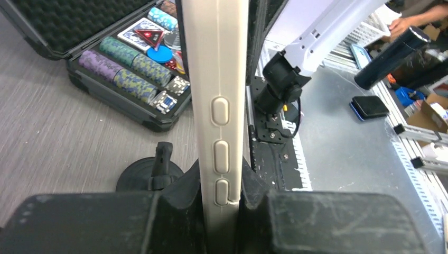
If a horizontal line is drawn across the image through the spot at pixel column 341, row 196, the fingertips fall above it.
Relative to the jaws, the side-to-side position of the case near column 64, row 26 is 283mm left.
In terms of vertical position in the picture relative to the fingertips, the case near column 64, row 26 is further up.
